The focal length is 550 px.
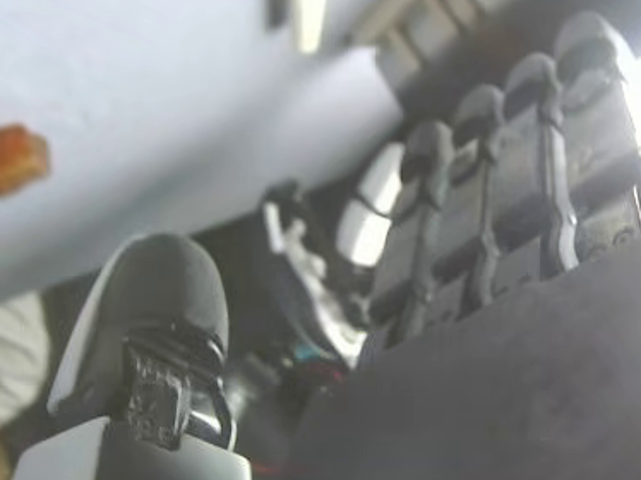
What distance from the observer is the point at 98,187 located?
1.632ft

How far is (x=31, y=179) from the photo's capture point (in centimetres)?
35.5

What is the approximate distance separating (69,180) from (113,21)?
19.9 cm

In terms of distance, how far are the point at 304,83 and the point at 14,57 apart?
232 millimetres

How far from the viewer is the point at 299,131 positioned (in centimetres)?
59.4

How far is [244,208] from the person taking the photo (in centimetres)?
81.2

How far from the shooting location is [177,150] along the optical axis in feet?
1.631

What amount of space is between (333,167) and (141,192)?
0.328 meters

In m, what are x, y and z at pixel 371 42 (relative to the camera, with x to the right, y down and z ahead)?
(0.038, -0.151, 0.415)

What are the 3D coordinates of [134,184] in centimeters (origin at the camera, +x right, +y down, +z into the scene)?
(-16.5, -5.1, 53.1)

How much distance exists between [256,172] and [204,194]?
0.062 m

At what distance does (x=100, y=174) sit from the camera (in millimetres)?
471

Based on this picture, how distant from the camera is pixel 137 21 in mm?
299

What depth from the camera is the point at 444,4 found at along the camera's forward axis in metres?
0.349

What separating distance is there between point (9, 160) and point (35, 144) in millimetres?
19

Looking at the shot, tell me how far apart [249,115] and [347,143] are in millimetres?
246

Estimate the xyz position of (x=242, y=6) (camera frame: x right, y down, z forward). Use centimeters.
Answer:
(-4.4, -13.4, 32.3)

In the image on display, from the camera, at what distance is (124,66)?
33.4 centimetres
